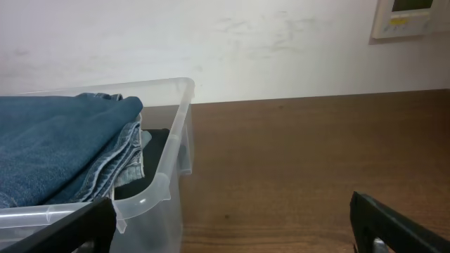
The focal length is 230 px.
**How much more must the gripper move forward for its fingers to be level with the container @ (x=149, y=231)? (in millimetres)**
About 74 mm

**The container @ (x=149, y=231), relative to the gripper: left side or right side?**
Left

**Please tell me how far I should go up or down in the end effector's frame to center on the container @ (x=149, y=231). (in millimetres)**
Down: 101 mm

